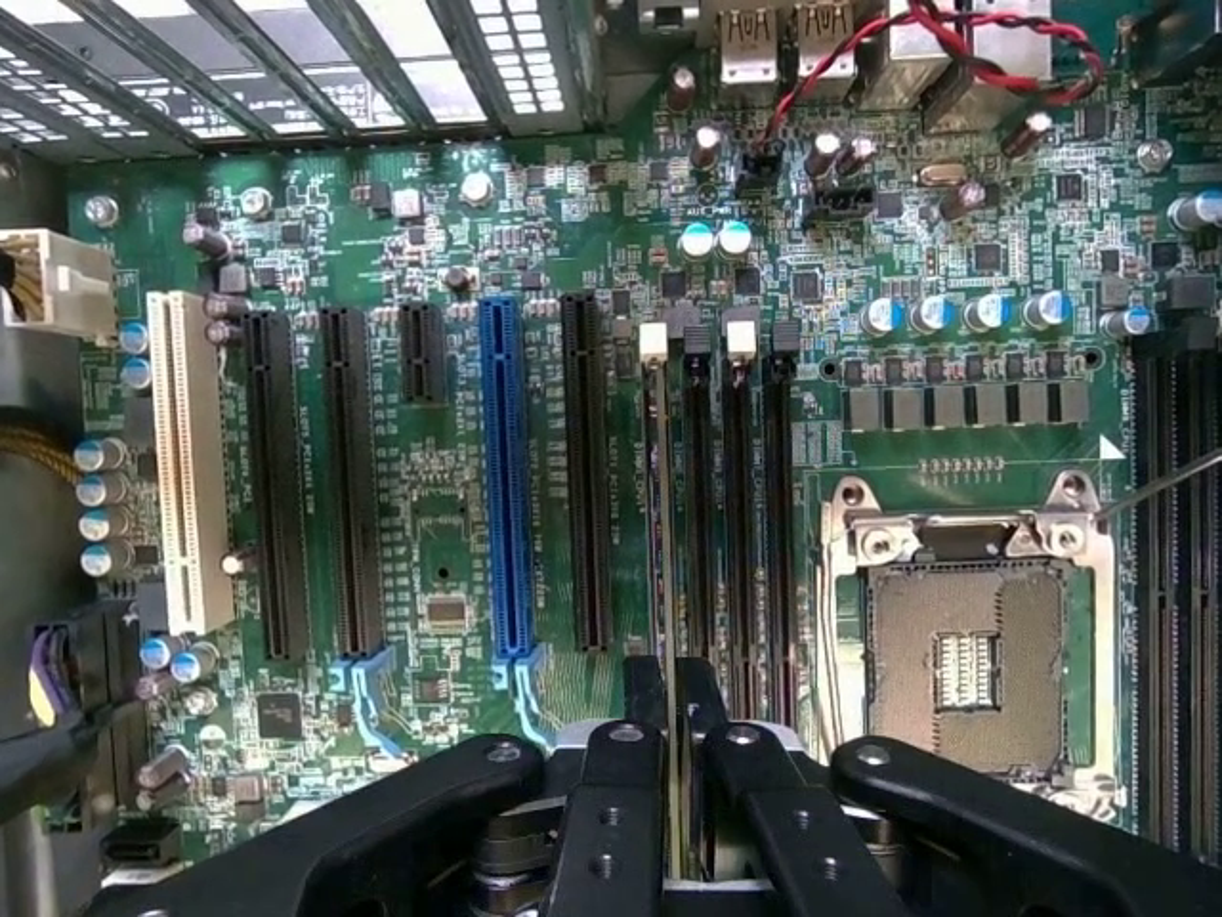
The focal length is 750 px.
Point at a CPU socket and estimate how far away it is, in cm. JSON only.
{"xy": [986, 648], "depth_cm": 19.3}
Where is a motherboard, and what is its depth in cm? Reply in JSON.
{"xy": [440, 499], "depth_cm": 19.9}
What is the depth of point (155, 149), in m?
0.191
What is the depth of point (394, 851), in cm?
8.5
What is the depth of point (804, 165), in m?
0.189
